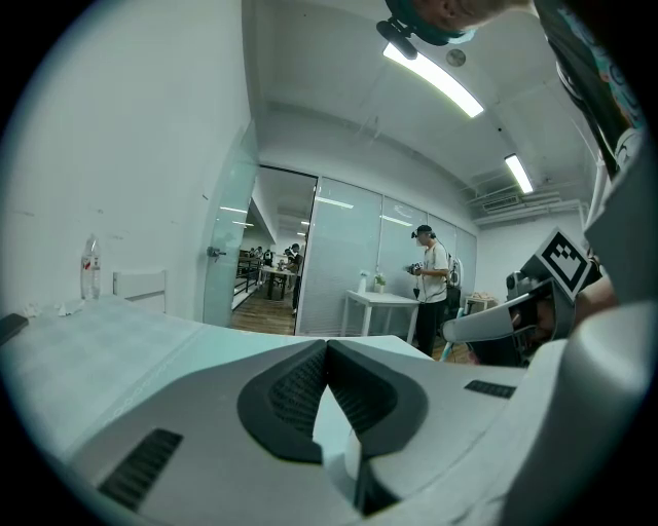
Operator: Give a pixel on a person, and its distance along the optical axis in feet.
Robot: column 431, row 283, 5 ft
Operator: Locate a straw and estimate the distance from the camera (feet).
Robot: I can't find the straw in this picture.
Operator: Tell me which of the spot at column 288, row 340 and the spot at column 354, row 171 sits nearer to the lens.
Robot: The spot at column 288, row 340 is the nearer one.
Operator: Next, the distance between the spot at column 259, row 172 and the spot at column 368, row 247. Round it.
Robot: My estimate is 7 ft.
